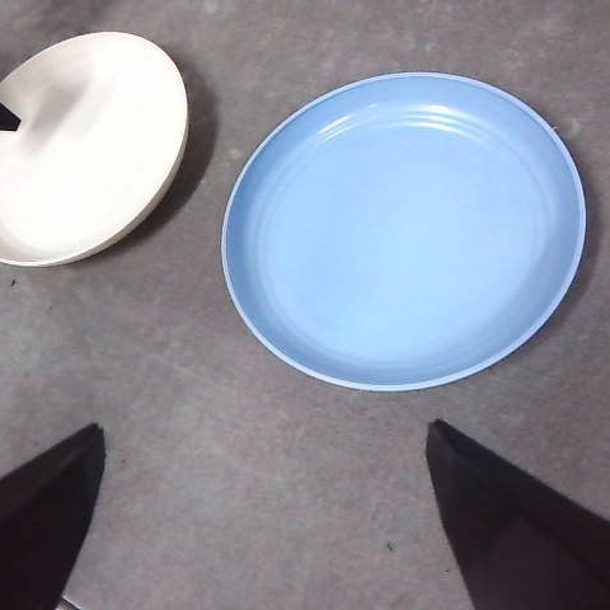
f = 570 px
Prompt: What does the blue plate located at (403, 231) measure across? No need to be exact.
Response: roughly 20 cm

Prompt: Need depth of the white plate located at (47, 193) from the camera. No need to be exact.
Response: I'd estimate 43 cm.

Prompt: How far into the scene is the blue plate located at (403, 231), counting from the camera? No need to be exact.
Response: It's 34 cm away.

Prompt: How long would a straight line from the blue plate located at (403, 231) to the white plate located at (47, 193) be? No need to be exact.
Response: That's roughly 26 cm.

